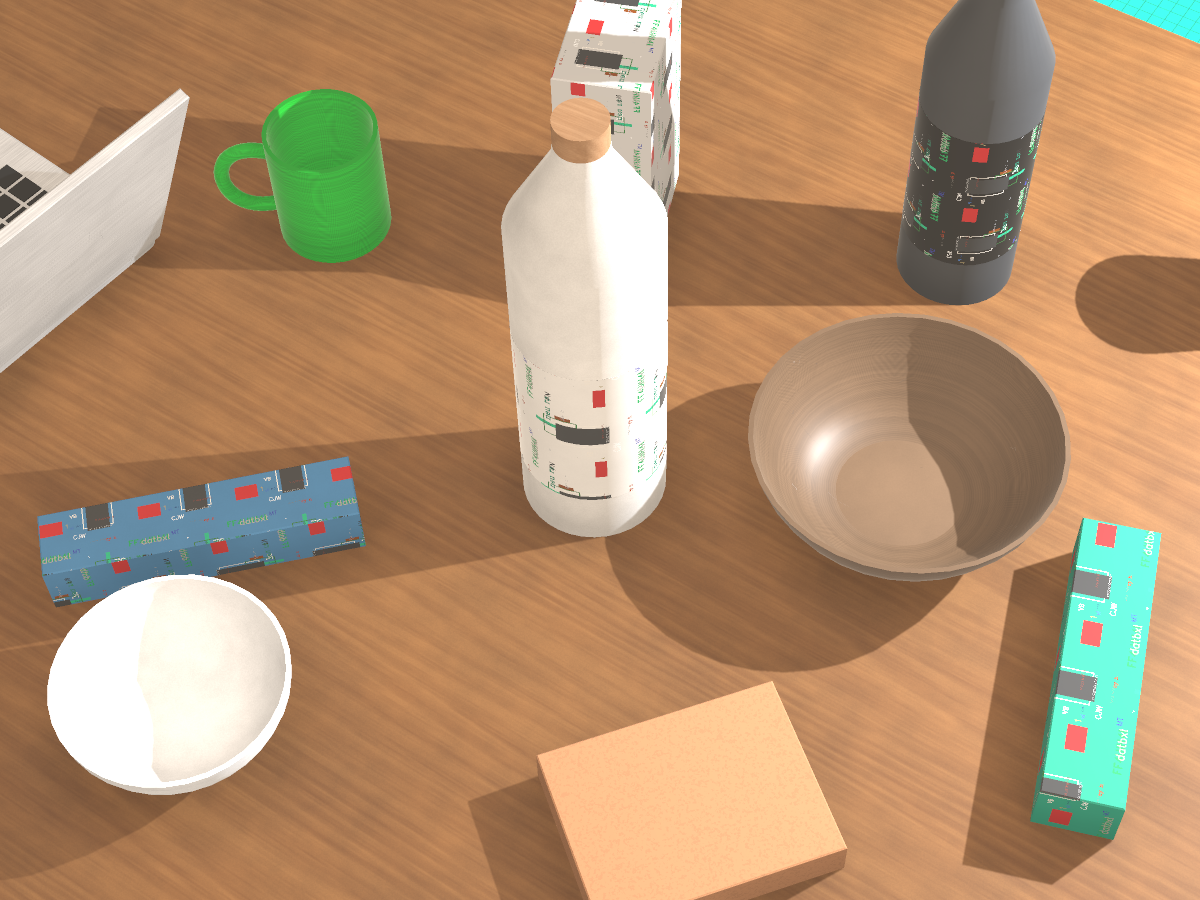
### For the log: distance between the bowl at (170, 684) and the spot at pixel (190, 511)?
0.10 meters.

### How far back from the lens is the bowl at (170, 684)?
1.23 meters.

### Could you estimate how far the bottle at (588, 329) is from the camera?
1.12 meters.

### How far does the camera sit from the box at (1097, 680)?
1.18 meters.

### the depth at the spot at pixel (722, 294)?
1.39 meters.

